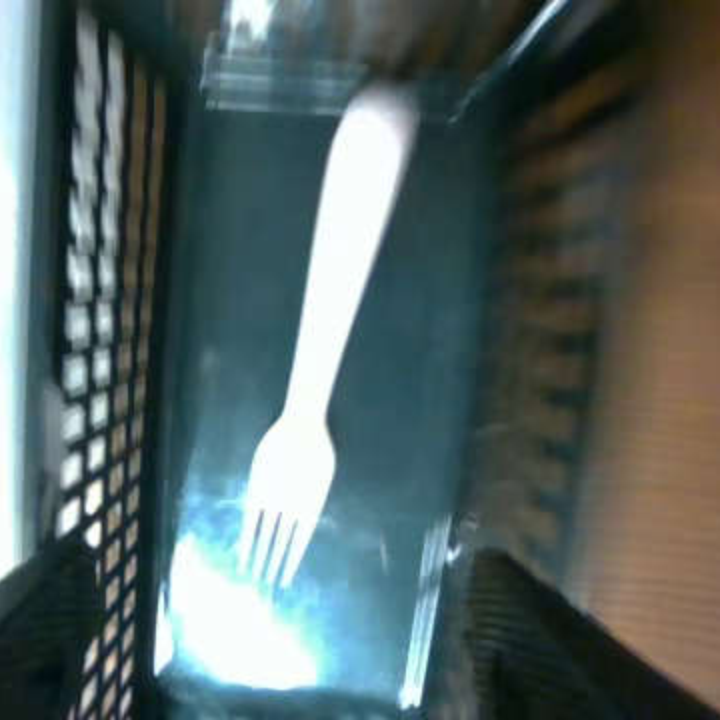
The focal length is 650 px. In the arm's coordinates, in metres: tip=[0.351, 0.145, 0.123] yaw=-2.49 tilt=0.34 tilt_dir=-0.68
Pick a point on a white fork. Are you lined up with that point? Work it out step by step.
White fork: pixel (295, 461)
Where the gripper would land: (311, 421)
Error right in the image ≈ -0.006 m
Error up in the image ≈ -0.014 m
Image right, in the arm's axes = (cos(yaw), sin(yaw)) = (cos(-2.49), sin(-2.49)) = (-0.795, -0.606)
Image up, in the arm's axes = (-sin(yaw), cos(yaw)) = (0.606, -0.795)
Move = error right * image right + error up * image up = -0.006 * (-0.795, -0.606) + (-0.014) * (0.606, -0.795) = (-0.004, 0.015) m
Target = tip + move = (0.351, 0.145) + (-0.004, 0.015) = (0.347, 0.160) m
Distance to move = sqrt((-0.004)^2 + 0.015^2) = 0.016 m
Lined up (within 0.02 m)? 0.016 < 0.02, so yes
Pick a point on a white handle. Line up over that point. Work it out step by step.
White handle: pixel (371, 149)
Where the gripper would land: (311, 421)
Error right in the image ≈ 0.018 m
Error up in the image ≈ 0.089 m
Image right, in the arm's axes = (cos(yaw), sin(yaw)) = (cos(-2.49), sin(-2.49)) = (-0.795, -0.606)
Image up, in the arm's axes = (-sin(yaw), cos(yaw)) = (0.606, -0.795)
Move = error right * image right + error up * image up = 0.018 * (-0.795, -0.606) + 0.089 * (0.606, -0.795) = (0.040, -0.082) m
Target = tip + move = (0.351, 0.145) + (0.040, -0.082) = (0.391, 0.063) m
Distance to move = sqrt(0.040^2 + (-0.082)^2) = 0.091 m
Lined up already (within 0.02 m)? 0.091 >= 0.02, so no
